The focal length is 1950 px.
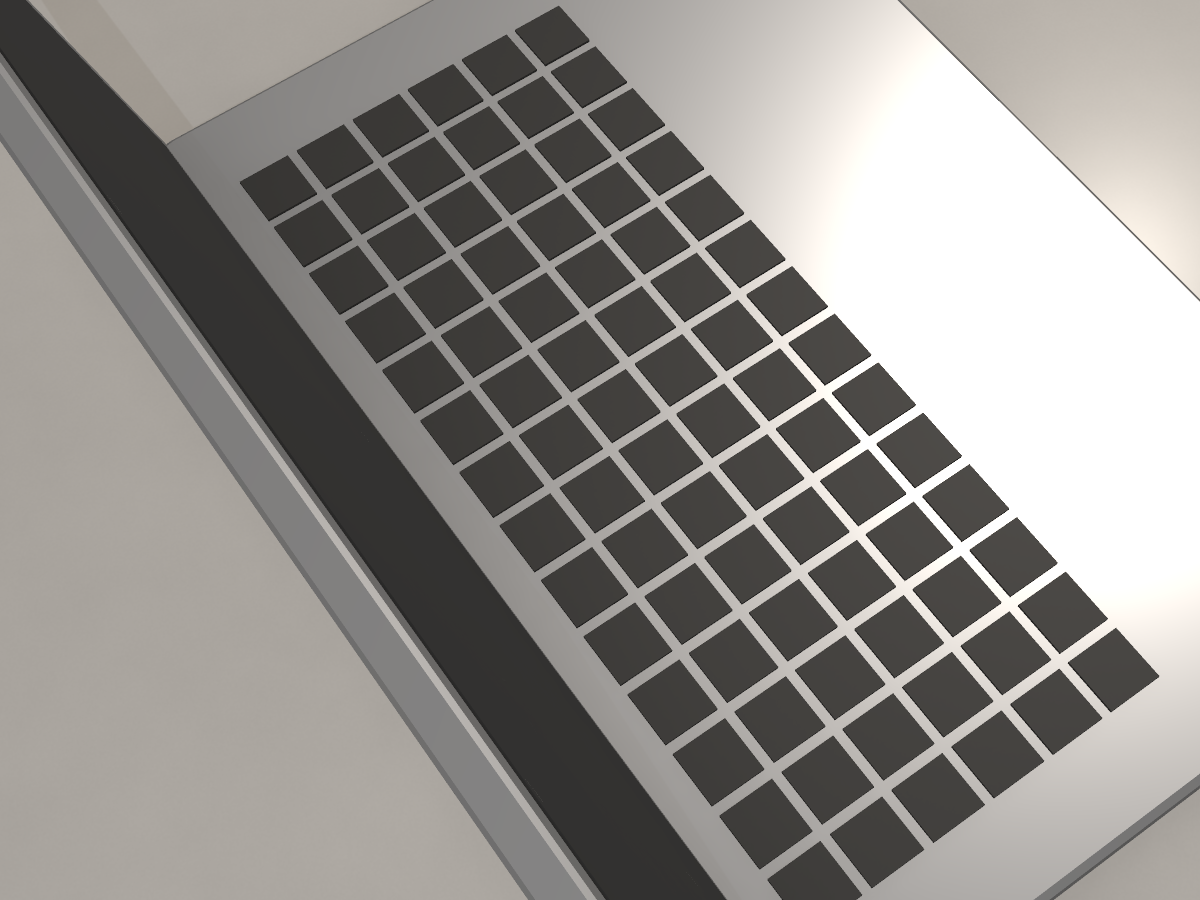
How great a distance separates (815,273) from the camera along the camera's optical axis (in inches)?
21.36

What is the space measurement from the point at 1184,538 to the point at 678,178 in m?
0.171

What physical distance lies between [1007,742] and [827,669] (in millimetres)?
47

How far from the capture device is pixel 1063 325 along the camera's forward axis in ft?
1.753

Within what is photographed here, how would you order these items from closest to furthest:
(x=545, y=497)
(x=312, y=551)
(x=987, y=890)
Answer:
(x=312, y=551)
(x=987, y=890)
(x=545, y=497)

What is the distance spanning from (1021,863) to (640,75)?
0.828ft

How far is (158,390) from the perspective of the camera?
0.540 metres

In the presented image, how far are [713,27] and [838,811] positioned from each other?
0.243m

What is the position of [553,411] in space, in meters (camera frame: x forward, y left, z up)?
(0.523, 0.012, 0.010)

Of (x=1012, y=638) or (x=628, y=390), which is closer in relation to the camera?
(x=1012, y=638)

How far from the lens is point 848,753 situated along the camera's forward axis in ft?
1.569

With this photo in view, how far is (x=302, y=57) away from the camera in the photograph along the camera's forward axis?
1.947 feet

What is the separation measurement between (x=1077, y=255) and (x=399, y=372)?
0.629 ft

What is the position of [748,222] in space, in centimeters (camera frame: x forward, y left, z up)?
(54.9, -4.2, 6.4)

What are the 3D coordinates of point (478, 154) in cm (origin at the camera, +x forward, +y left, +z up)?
(56.1, 3.5, 8.5)

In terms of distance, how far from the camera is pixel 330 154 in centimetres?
56.1

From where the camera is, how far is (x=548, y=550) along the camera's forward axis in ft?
1.649

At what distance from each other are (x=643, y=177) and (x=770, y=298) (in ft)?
0.176

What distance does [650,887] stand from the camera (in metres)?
0.338

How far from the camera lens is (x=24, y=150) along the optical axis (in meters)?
0.337

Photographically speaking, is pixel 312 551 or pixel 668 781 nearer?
pixel 312 551

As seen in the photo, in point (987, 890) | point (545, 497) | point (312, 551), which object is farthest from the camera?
point (545, 497)
